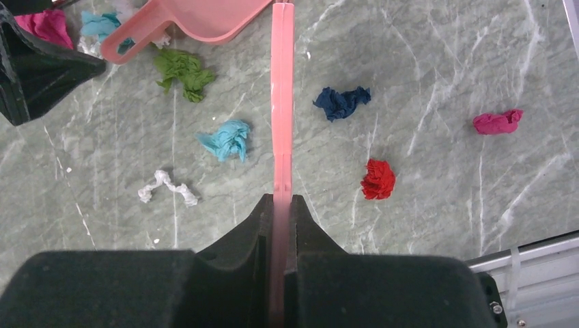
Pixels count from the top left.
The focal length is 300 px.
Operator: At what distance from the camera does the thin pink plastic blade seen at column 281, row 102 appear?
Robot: 135 millimetres.
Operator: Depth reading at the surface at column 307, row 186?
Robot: 346 millimetres.
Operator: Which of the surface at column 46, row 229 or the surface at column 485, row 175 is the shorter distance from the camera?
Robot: The surface at column 485, row 175.
